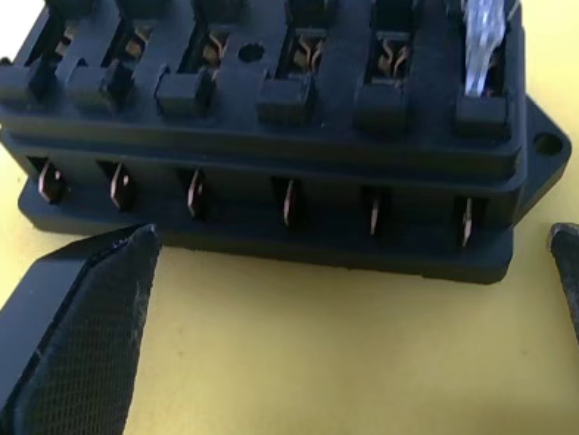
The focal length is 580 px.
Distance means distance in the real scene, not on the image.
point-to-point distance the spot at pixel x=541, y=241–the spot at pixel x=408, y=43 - 4.6 cm
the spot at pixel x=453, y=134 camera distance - 8.8 cm
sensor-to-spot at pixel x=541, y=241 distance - 10.8 cm
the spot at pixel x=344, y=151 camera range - 8.7 cm
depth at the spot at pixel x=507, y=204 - 9.2 cm
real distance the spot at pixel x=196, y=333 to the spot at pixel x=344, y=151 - 4.4 cm
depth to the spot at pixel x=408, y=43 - 9.4 cm
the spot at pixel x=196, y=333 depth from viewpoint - 10.6 cm
